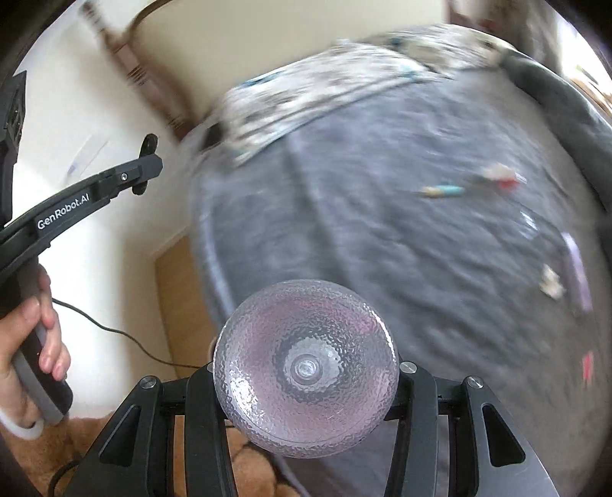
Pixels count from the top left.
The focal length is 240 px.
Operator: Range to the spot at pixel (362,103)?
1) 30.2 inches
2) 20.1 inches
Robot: 2
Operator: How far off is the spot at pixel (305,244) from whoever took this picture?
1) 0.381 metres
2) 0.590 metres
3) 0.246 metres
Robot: 1
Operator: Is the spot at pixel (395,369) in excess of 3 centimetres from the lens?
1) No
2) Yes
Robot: 2
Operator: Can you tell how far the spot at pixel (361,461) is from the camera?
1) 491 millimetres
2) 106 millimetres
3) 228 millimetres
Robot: 3
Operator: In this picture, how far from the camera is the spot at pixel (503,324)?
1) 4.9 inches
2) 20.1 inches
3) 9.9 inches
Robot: 3
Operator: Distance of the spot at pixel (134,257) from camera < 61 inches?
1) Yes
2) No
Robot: 1
